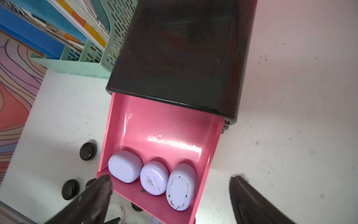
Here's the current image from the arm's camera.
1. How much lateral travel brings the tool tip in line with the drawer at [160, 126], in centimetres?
2.3 centimetres left
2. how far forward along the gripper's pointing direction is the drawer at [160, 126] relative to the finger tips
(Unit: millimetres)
121 millimetres
